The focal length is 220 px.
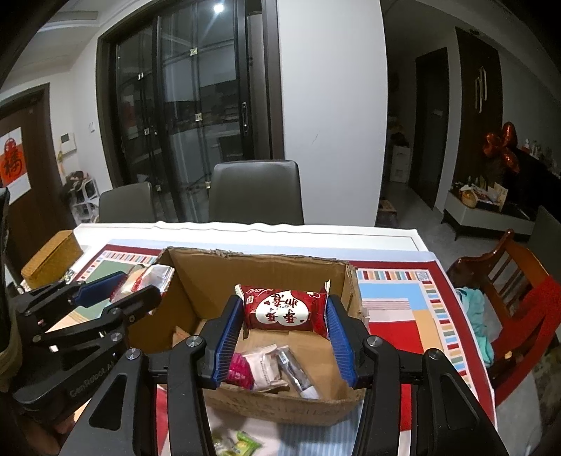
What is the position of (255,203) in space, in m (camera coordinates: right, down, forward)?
(-0.108, -0.147, 0.820)

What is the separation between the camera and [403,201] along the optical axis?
240.9 centimetres

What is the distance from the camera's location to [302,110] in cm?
101.3

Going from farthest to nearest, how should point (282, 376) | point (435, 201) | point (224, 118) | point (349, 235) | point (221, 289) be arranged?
point (435, 201) → point (224, 118) → point (349, 235) → point (221, 289) → point (282, 376)

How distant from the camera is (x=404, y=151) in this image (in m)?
2.670

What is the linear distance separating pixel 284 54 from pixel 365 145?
688mm

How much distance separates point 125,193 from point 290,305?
939 millimetres

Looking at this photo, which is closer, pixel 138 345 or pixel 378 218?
pixel 138 345

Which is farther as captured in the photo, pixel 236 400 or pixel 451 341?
pixel 451 341

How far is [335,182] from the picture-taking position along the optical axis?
122.8 cm

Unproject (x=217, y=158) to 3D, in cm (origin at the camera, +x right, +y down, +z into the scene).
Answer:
(-45.3, -56.6, 135.8)

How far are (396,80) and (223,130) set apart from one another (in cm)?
317.0

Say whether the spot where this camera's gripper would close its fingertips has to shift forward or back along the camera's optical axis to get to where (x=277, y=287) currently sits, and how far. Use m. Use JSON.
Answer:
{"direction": "forward", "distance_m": 0.119}

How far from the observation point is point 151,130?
1278 millimetres

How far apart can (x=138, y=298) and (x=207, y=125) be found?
1.418 meters

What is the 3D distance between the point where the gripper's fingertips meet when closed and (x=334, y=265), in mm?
105

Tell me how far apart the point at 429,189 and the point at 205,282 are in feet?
9.559

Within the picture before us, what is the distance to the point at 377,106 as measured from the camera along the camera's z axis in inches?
36.63

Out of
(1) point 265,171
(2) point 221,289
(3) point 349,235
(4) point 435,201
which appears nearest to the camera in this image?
(2) point 221,289

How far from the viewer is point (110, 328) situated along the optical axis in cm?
8.6

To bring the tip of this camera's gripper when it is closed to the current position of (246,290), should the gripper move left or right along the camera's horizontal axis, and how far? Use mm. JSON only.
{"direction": "left", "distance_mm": 22}

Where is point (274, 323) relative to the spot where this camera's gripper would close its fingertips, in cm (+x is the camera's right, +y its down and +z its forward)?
(-0.6, 0.4, -2.7)

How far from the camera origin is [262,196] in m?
0.812

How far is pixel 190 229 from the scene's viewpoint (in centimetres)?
58.8

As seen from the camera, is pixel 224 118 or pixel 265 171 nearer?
pixel 265 171

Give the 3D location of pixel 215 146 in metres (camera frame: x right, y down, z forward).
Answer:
(-0.456, -0.635, 1.305)

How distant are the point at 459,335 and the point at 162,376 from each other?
0.408m
